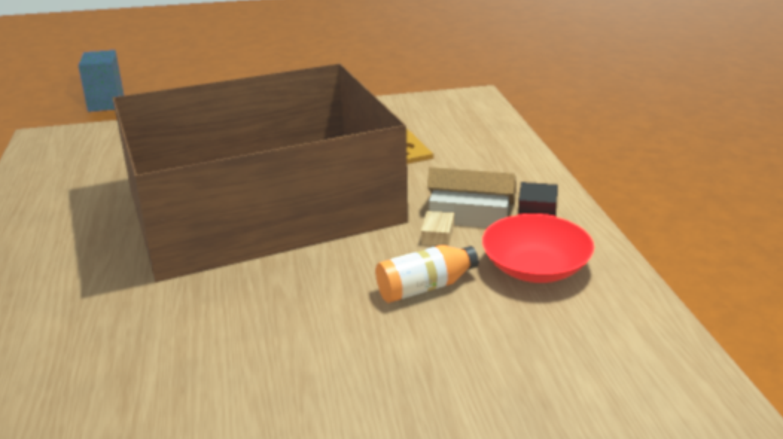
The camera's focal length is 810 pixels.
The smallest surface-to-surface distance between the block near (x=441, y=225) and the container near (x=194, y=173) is 1 inch.
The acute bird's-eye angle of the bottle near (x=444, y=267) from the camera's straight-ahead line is 67 degrees.
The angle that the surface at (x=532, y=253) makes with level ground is 3 degrees.
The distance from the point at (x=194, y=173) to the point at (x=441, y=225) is 13 inches.
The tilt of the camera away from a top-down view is 60 degrees.
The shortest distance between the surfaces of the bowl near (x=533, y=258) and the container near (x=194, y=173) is 5 inches.
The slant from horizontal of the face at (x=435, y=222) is 0 degrees.
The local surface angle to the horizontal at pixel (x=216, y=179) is 90 degrees.
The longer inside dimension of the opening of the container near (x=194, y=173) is 14 inches.
